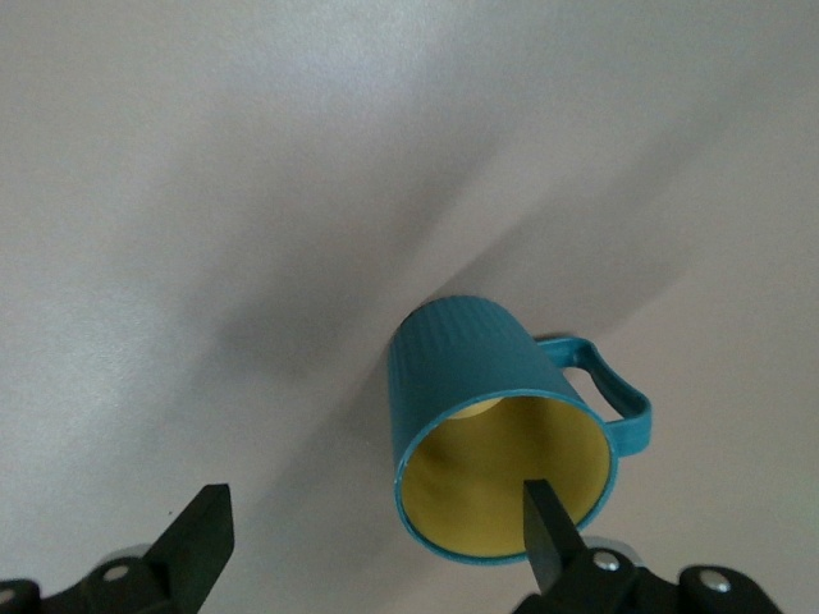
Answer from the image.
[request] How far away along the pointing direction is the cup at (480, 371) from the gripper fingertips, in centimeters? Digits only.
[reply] 2.2
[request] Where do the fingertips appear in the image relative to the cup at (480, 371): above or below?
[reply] below
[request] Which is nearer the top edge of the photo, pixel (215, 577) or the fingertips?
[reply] the fingertips
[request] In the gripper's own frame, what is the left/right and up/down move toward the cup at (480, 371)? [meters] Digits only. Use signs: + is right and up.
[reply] (0.036, 0.034)
